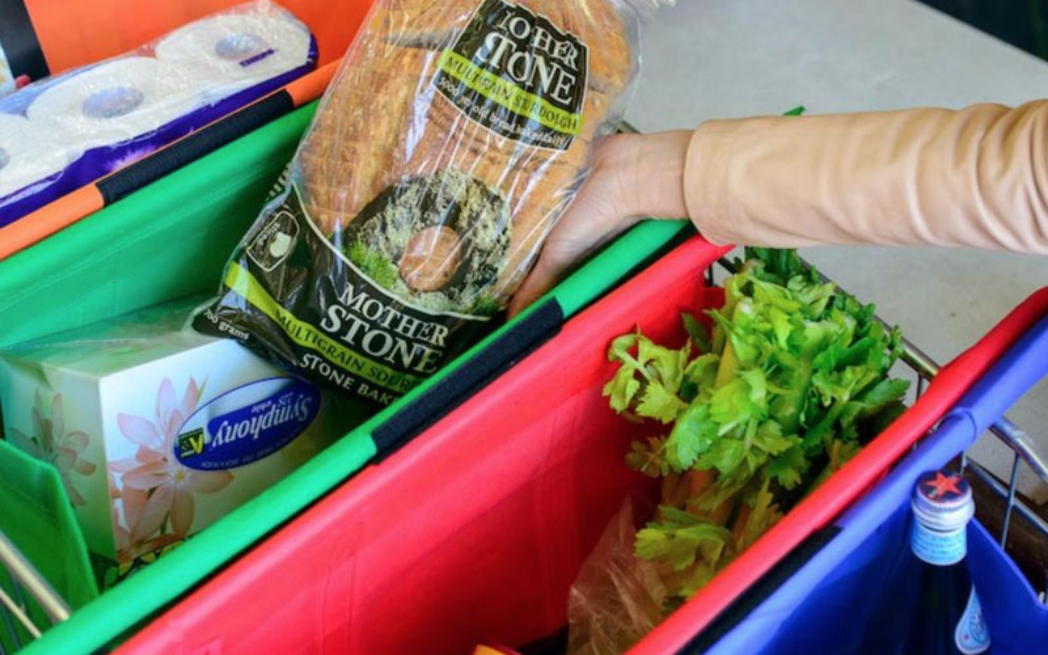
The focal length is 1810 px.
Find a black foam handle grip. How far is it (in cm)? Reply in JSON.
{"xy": [469, 377], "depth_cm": 95.6}
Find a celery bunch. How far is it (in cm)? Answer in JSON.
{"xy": [751, 409], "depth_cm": 97.3}
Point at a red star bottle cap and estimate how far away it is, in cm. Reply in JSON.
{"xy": [943, 501], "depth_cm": 88.1}
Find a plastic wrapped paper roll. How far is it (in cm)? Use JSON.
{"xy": [114, 101], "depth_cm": 112.4}
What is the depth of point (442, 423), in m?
0.942
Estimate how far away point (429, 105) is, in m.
1.001
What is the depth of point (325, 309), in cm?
101.6
